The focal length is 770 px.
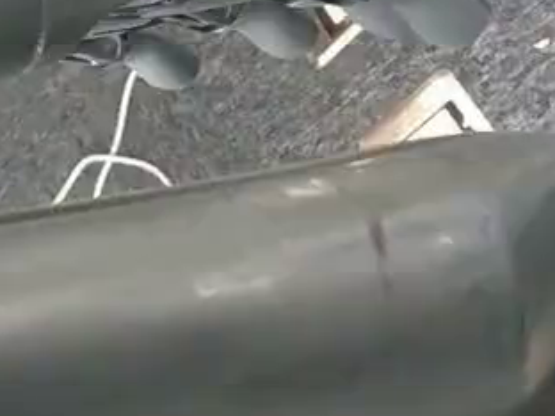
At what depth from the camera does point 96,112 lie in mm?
958

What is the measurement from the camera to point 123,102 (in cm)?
93.2

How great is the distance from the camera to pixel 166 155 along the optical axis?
890mm

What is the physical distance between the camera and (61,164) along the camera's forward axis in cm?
98.7

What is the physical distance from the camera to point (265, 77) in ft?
2.69

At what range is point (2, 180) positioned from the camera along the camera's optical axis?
105.2 centimetres

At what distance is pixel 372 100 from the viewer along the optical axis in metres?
0.74

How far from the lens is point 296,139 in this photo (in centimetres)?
78.9

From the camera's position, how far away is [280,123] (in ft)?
2.64

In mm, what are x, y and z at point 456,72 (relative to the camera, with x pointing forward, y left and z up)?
(698, -163, 124)
